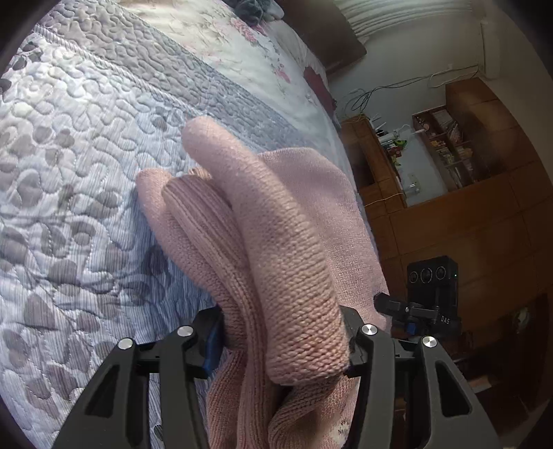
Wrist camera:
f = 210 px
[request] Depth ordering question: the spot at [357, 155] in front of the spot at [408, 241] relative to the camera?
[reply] No
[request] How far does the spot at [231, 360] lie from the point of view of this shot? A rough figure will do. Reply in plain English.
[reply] The camera sees the spot at [231, 360] at a depth of 9 centimetres.
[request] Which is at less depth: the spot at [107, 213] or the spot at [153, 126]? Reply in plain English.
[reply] Comparing how far the spot at [107, 213] and the spot at [153, 126] are from the camera, the nearer is the spot at [107, 213].
